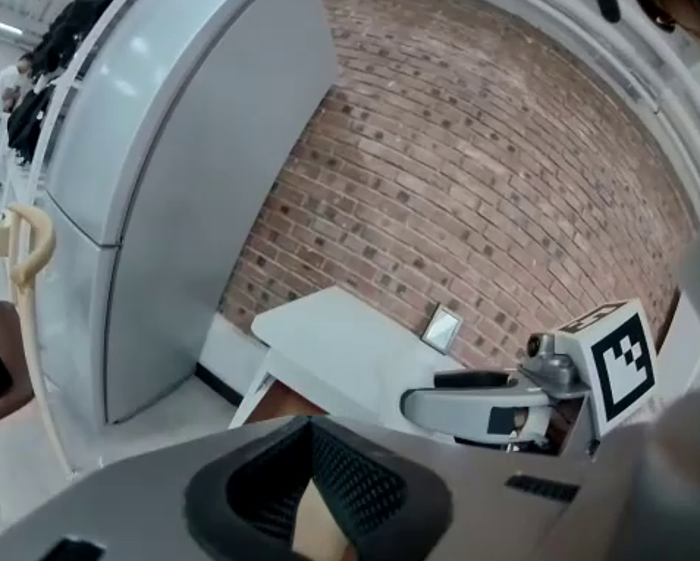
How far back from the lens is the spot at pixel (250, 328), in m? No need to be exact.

0.88m

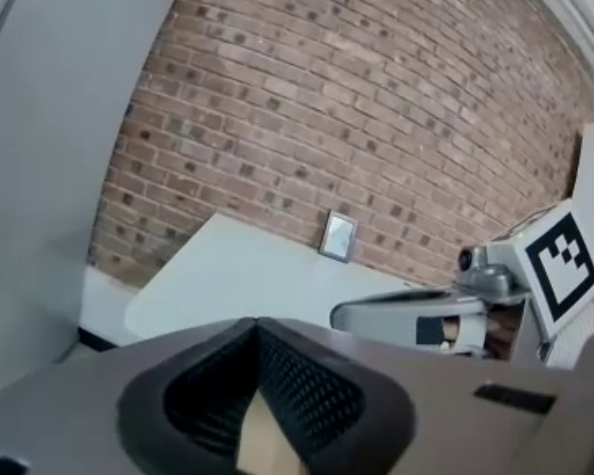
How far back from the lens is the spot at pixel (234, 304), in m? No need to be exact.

0.35m

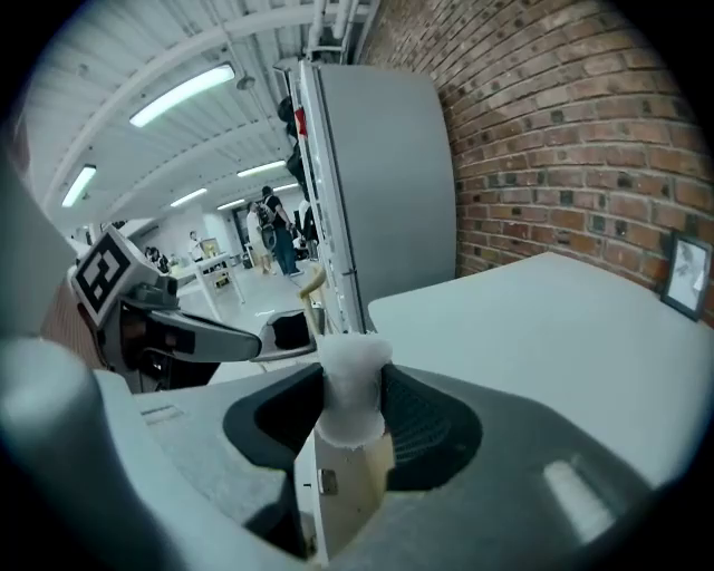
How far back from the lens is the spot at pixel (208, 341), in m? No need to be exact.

0.11m

